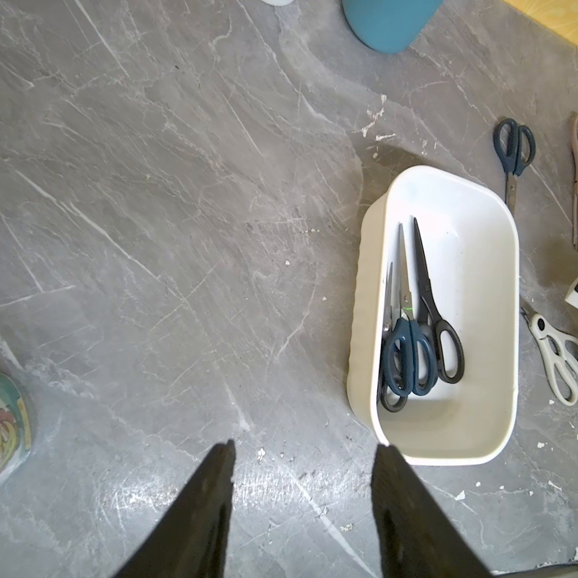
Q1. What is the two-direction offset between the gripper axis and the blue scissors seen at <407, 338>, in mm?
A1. 109 right, 108 down

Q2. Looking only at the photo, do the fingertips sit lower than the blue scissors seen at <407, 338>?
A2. yes

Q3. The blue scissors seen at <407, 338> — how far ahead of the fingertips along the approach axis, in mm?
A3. 203

